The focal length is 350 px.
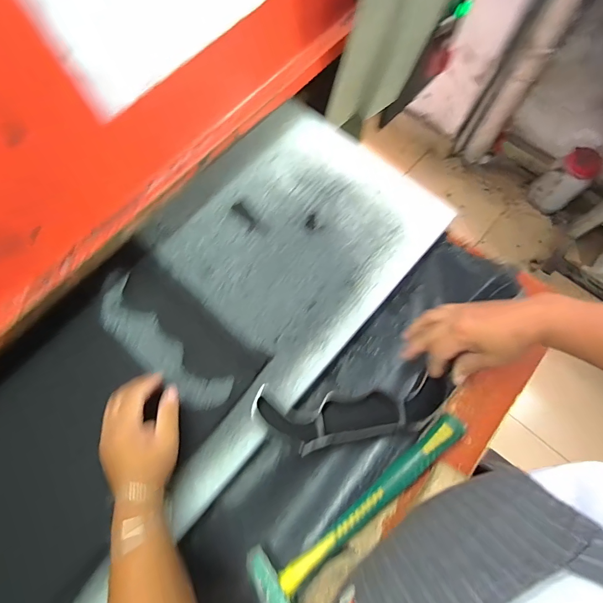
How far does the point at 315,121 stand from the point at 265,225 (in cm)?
21.7

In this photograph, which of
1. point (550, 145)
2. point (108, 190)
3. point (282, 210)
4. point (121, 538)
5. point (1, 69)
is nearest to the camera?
point (1, 69)

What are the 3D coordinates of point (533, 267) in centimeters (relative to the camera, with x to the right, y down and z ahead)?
(112.2, -16.5, 170.6)

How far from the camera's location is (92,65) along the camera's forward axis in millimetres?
319

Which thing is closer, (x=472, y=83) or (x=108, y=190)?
(x=108, y=190)

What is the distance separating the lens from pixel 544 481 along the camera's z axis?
0.842 feet

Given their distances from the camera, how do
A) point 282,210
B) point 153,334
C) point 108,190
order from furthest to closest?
point 282,210 > point 153,334 > point 108,190

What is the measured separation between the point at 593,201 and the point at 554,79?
618mm

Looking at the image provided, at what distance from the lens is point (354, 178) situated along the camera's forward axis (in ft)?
1.85

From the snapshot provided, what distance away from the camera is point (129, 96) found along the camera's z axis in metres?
0.36

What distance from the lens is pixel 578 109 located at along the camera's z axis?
5.125ft

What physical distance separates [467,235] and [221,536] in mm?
1767

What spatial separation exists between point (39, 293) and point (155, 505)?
27.7 cm

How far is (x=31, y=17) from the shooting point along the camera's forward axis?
0.27 metres

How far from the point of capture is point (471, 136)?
5.965 ft

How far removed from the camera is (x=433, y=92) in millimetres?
1701

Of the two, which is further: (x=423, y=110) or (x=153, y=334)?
(x=423, y=110)

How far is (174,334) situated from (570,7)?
5.513 feet

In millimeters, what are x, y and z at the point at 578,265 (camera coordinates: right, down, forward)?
(1302, -167, 1653)

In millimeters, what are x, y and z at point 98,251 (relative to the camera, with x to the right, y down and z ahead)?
(-254, -63, 440)

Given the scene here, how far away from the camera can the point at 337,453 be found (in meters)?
0.46

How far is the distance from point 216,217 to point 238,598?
1.622ft

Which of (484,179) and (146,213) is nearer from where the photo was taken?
(146,213)
